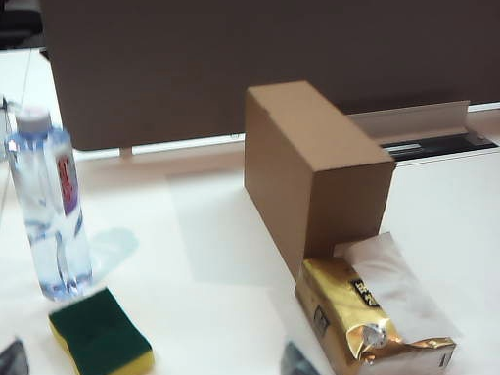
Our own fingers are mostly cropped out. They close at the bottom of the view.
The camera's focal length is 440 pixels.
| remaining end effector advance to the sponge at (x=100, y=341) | 24.7 cm |
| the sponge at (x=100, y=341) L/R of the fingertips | Left |
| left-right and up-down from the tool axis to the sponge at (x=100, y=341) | Left by 8.8 cm / down by 27.9 cm |
